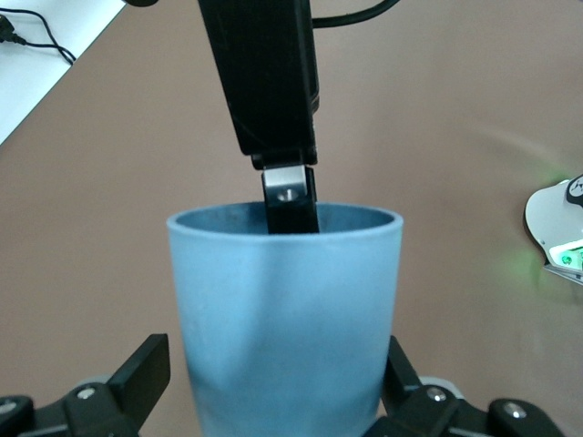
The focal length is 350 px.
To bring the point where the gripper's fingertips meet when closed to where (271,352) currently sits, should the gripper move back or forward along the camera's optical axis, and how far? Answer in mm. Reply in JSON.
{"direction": "back", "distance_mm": 60}

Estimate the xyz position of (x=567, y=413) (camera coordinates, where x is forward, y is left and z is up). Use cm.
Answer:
(55.8, -43.4, -30.4)

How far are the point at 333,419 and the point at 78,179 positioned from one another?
642 mm

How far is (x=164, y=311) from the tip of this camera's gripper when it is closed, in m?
0.44

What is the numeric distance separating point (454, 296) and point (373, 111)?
39.1cm

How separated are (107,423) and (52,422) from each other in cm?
2.8

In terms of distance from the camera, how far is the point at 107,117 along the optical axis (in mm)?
655

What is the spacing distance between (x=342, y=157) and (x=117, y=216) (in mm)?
417

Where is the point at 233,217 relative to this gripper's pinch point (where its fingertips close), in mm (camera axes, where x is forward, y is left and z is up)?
(2, 18, 65)

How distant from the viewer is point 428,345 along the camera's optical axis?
57.2 centimetres

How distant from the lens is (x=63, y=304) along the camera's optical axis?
21.16 inches

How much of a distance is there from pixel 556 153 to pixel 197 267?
0.87 meters

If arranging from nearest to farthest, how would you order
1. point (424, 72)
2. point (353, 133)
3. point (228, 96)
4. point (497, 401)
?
point (497, 401) → point (228, 96) → point (353, 133) → point (424, 72)

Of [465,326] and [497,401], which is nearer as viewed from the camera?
[497,401]

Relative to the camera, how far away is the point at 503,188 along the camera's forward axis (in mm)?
692

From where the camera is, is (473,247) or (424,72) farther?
(424,72)

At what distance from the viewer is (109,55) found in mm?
705

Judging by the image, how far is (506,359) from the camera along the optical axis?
1.895 ft

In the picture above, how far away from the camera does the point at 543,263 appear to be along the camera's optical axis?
64.5 cm

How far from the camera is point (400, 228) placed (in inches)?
4.71

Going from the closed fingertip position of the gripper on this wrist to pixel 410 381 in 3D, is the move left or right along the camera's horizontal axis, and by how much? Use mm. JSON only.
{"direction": "right", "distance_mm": 49}

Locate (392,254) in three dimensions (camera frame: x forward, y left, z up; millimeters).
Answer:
(115, -32, -10)

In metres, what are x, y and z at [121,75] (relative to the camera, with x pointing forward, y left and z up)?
(0.691, 0.341, 0.291)

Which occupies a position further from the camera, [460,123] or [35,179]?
[460,123]

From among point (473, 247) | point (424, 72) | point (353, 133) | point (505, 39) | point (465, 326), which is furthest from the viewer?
point (505, 39)

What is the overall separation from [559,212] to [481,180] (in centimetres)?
14.1

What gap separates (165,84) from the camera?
69.5 cm
